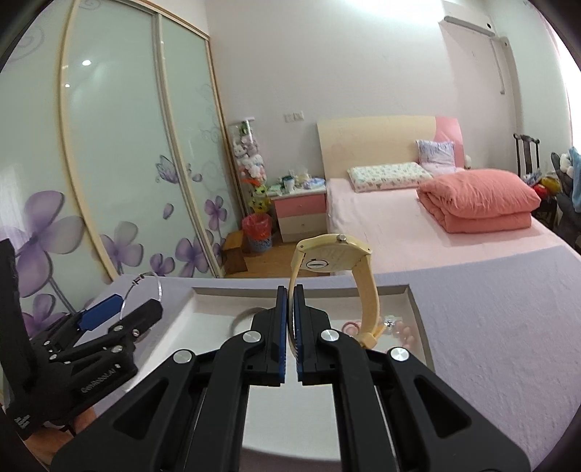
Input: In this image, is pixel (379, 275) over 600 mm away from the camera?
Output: No.
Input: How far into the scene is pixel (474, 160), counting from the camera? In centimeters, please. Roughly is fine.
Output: About 174 cm.
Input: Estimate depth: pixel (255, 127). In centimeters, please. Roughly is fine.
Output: About 199 cm.
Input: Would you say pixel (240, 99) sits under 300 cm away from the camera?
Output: Yes.
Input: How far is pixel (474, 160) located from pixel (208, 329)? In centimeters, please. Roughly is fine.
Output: About 278 cm.
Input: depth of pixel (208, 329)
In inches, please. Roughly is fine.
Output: About 11 in.
